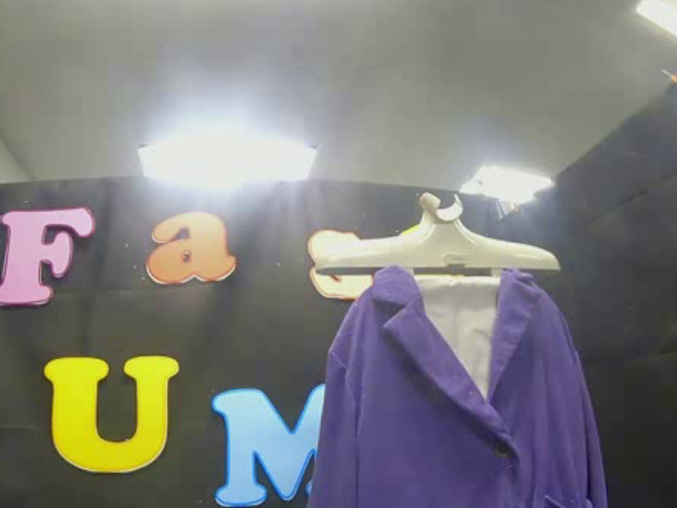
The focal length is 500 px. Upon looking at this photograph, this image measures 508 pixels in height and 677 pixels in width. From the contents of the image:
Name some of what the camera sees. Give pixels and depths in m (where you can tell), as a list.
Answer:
- purple jacket (458,470): 0.560 m
- white shirt (465,324): 0.678 m
- pale hanger (438,246)

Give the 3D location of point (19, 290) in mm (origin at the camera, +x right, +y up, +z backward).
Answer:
(-769, -72, -1050)

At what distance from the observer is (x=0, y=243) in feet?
3.59

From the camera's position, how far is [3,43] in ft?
5.69

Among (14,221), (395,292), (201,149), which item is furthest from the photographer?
(201,149)

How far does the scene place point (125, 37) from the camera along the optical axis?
1983 millimetres

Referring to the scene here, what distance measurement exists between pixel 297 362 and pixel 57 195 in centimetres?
83.6

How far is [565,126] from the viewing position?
10.128 feet

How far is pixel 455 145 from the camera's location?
3339mm

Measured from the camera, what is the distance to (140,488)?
3.045 feet

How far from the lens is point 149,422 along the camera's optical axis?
1023mm

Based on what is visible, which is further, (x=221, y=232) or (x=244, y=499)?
(x=221, y=232)

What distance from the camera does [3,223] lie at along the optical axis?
112.5 centimetres

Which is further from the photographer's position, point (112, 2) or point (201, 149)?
point (201, 149)

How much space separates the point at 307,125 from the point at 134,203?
6.185ft

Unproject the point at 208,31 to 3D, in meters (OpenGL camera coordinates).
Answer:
(-0.493, 1.209, -2.074)

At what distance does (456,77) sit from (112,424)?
2555 millimetres

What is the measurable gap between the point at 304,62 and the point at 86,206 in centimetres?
160.9
